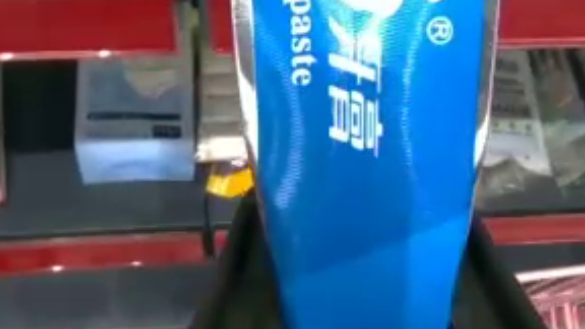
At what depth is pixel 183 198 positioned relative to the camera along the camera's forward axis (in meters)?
0.70

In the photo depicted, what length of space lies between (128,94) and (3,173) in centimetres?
15.2

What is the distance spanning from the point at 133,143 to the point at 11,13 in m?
0.37

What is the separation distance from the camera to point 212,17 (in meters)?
0.33

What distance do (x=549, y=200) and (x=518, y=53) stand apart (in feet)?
0.52

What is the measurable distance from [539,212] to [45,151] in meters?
0.53

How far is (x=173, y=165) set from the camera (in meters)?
0.69

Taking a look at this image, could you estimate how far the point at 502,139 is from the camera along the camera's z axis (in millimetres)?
648

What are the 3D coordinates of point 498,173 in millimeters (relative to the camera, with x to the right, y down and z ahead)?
(208, 11, 667)

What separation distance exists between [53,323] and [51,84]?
1.479 feet

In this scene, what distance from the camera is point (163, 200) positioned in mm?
702

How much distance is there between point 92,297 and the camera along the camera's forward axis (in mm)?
1030

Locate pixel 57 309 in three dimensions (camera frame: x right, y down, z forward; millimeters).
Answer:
(-366, 229, 1022)

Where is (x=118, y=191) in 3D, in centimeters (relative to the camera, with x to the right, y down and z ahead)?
(-18.2, 3.1, 70.0)

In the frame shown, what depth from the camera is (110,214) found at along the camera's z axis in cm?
69.3

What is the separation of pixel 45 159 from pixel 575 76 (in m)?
0.58

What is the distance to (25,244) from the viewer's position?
2.234ft

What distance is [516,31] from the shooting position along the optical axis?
0.35 m
